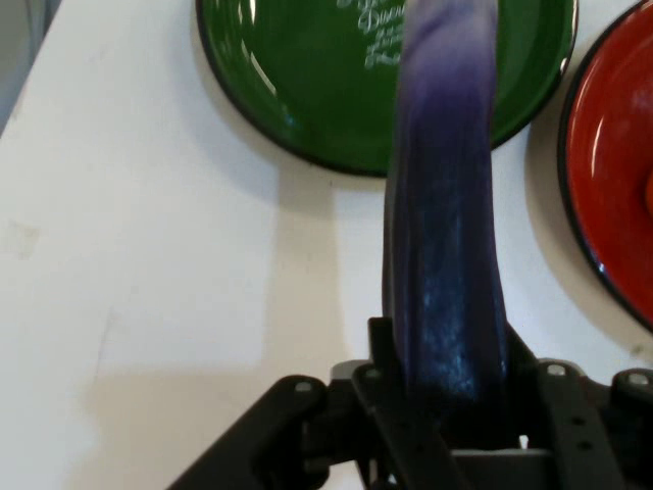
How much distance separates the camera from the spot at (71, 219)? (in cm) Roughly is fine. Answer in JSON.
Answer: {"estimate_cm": 38}
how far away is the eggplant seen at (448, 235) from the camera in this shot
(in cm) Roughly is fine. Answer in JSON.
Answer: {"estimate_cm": 15}
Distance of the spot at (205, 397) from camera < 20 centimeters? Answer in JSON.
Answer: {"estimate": false}
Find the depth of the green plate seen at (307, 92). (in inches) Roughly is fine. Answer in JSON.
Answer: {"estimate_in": 15}
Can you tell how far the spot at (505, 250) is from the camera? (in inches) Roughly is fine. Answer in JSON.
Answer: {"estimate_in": 15}
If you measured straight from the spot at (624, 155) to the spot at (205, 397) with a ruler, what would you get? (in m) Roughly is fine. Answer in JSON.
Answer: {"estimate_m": 0.29}
